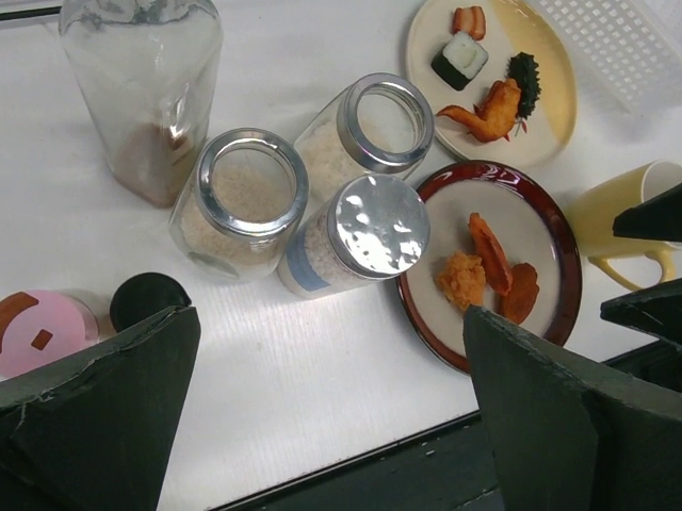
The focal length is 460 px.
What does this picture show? A gripper's dark fingers reach over a white tabletop holding glass jars, plates of food and a yellow mug.
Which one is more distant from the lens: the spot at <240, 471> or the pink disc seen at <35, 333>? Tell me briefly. That would be the spot at <240, 471>.
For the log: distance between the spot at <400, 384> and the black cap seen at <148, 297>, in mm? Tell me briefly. Just about 235 millimetres.
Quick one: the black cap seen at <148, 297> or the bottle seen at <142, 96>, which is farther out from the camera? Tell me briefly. The more distant is the black cap.
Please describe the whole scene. Several clear jars, some with shiny metal lids or rims, stand on a white surface beside two plates of what looks like food. A pale yellow mug and part of a white perforated basket are on the right, while a pink round object and a black round one are on the left. Dark gripper fingers come into view from the bottom and right edges.
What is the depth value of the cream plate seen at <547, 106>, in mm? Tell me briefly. 500 millimetres.
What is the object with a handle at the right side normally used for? Holding drinks
